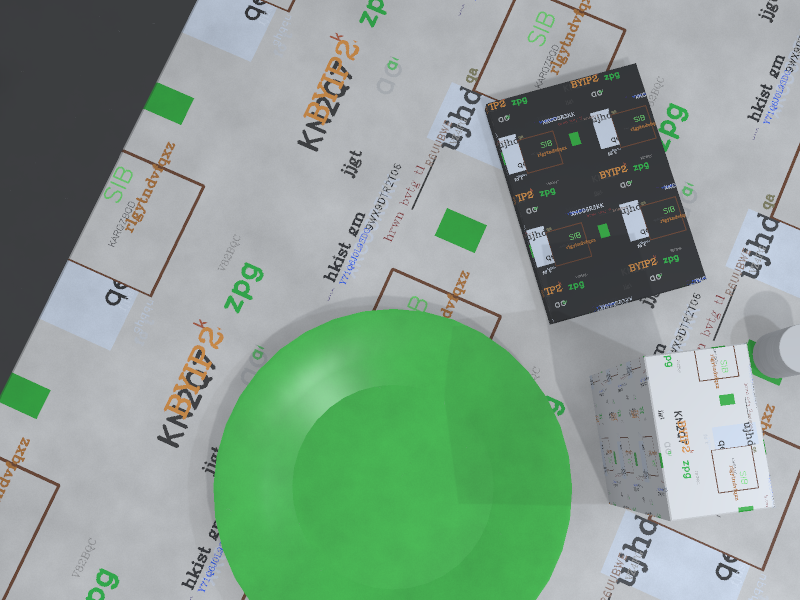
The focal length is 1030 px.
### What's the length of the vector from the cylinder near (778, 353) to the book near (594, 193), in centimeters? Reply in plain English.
Straight-line distance, the cylinder near (778, 353) to the book near (594, 193): 17.4 cm.

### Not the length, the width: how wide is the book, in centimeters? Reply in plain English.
Measured across, the book comes to 12.0 cm.

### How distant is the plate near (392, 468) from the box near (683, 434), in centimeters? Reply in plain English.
A straight line from the box near (683, 434) to the plate near (392, 468) would be 23.9 cm long.

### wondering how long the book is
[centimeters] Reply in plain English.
Measured end to end, the book is approximately 17.3 cm.

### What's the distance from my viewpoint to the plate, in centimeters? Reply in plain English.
In this image, the depth of the plate is roughly 74.9 cm.

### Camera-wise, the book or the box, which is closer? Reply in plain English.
From the camera's viewpoint, the closer of the book and the box is the box.

